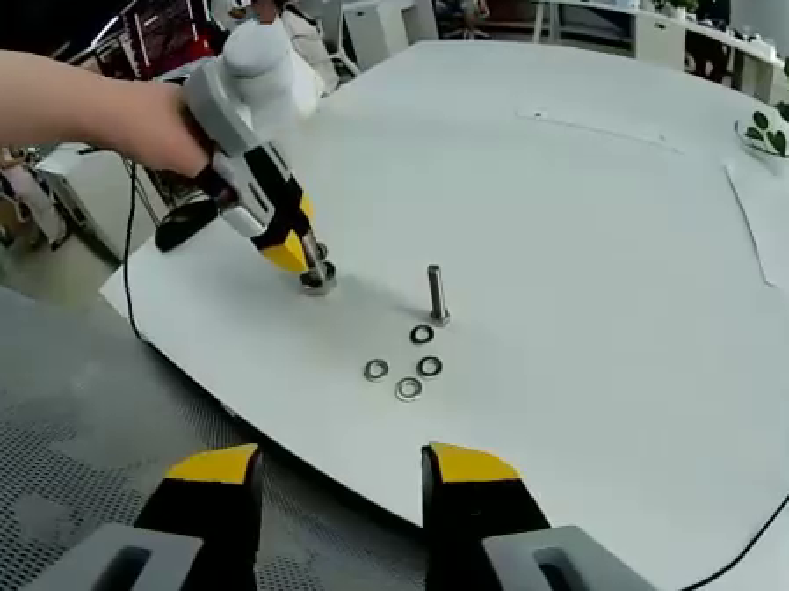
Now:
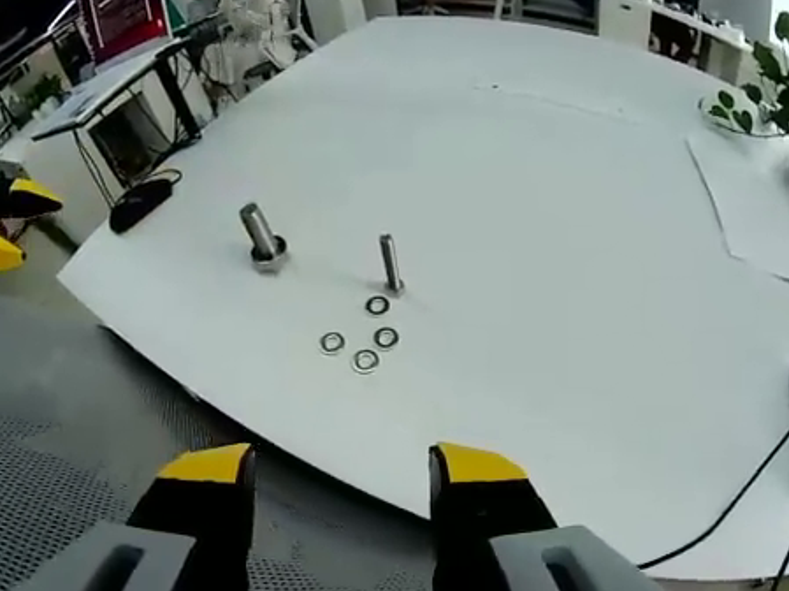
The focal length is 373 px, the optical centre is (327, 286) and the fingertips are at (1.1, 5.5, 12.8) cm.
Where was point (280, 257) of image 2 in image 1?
[328, 283]
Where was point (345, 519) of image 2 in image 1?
[378, 545]
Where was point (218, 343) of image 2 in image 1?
[262, 365]
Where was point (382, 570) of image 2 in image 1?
out of view
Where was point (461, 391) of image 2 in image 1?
[500, 421]
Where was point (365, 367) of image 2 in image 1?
[408, 395]
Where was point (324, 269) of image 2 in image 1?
[370, 297]
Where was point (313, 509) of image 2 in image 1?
[347, 533]
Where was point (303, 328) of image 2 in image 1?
[347, 354]
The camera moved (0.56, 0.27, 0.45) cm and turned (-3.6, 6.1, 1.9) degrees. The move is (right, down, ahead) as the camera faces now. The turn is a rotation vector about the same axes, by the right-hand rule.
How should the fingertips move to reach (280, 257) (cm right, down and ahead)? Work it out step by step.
Match in image 1: (328, 283)
Lens distortion: small
Without the rotation = (328, 283) rotated by (3.6, -6.1, -1.9) degrees = (288, 260)
Shift in x = 288 - 280 = 8 px, too small to triangulate
Depth by eye ~ 34.9 cm
Right of the camera = (x - centre x) * depth / focal length = (280 - 327) * 34.9 / 373 = -4.4 cm
Down from the camera = (y - centre y) * depth / focal length = (257 - 286) * 34.9 / 373 = -2.7 cm
Offset = (right, down, depth) - fingertips = (-4.4, -2.7, 34.9) - (1.1, 5.5, 12.8) = (-5.5, -8.2, 22.1) cm
Would closing now pinch that exact spot? no
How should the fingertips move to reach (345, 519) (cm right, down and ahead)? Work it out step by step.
Match in image 1: (378, 545)
Lens distortion: too large to triangulate
Depth by eye ~ 20.6 cm
Right of the camera ~ 1.2 cm
Down from the camera ~ 15.1 cm
Offset = (right, down, depth) - fingertips = (1.2, 15.1, 20.6) - (1.1, 5.5, 12.8) = (0.1, 9.6, 7.8) cm
Would closing now pinch that exact spot? no
